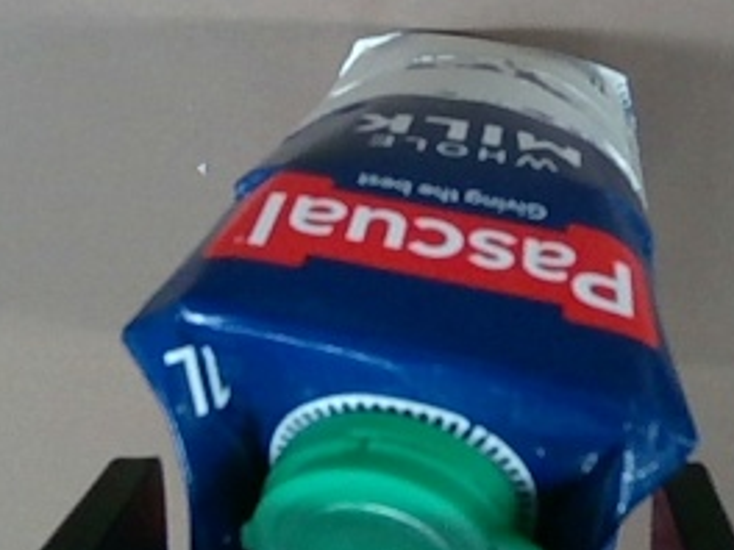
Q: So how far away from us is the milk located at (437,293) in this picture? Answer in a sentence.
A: It's 0.132 m away.
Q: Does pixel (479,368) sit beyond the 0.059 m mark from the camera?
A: Yes.
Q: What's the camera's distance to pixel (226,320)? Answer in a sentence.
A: I'd say 0.126 m.
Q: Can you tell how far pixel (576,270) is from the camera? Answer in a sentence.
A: I'd estimate 0.140 m.
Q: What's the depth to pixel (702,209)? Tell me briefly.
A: 0.298 m from the camera.
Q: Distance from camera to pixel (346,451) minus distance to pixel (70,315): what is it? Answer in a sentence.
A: Depth difference is -0.219 m.
